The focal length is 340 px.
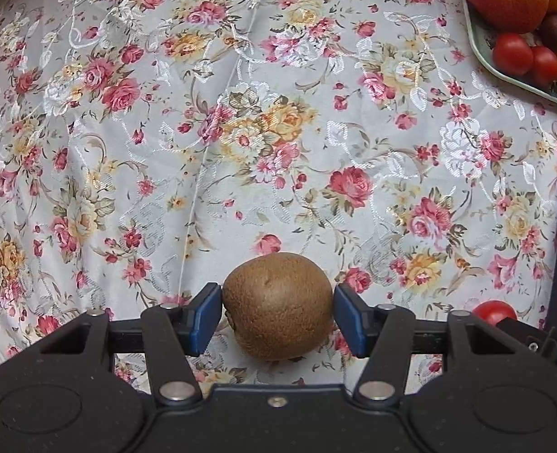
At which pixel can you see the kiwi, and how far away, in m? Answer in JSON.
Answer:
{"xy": [277, 306], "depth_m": 0.135}

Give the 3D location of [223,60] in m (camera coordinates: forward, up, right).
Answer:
(0.205, 0.110, -0.037)

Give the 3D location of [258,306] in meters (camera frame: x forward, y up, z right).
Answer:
(0.136, -0.033, -0.008)

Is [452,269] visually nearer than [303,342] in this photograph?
No

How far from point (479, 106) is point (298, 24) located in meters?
0.142

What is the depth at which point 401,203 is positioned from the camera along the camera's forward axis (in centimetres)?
19.5

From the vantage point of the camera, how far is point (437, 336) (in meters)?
0.094

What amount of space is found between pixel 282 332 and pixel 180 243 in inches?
3.53

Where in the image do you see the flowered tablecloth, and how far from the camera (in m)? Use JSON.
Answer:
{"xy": [202, 133], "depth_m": 0.198}

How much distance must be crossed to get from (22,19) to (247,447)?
38.3 centimetres

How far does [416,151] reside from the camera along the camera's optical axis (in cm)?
19.9

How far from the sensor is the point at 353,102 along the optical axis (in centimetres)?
20.1

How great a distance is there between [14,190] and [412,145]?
0.287 metres

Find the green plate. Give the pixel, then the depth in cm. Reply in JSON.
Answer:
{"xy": [479, 42], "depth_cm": 20.2}

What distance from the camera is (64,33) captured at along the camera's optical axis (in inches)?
8.27

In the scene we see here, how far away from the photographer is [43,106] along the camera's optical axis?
0.203 meters

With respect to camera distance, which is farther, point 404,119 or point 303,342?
point 404,119

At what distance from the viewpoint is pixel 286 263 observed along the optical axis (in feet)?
0.478

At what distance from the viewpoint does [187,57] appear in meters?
0.205
